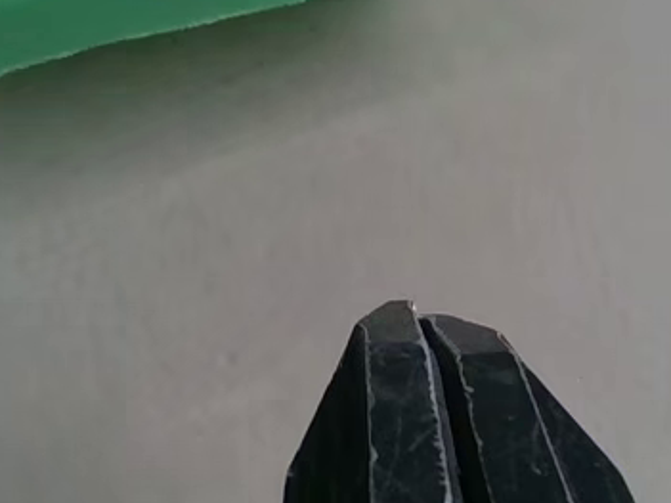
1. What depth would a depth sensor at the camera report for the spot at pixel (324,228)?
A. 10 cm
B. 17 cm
B. 17 cm
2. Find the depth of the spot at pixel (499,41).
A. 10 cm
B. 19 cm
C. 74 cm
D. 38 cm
B. 19 cm
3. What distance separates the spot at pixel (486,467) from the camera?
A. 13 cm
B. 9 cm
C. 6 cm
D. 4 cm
C. 6 cm
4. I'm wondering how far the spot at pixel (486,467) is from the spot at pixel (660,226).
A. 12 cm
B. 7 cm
A. 12 cm
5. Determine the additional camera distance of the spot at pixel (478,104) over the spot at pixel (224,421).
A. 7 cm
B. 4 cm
B. 4 cm
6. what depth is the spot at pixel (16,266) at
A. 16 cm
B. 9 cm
A. 16 cm
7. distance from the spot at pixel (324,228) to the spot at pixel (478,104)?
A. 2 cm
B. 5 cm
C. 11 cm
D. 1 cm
B. 5 cm
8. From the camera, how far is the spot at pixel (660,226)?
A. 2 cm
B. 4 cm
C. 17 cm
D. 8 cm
C. 17 cm
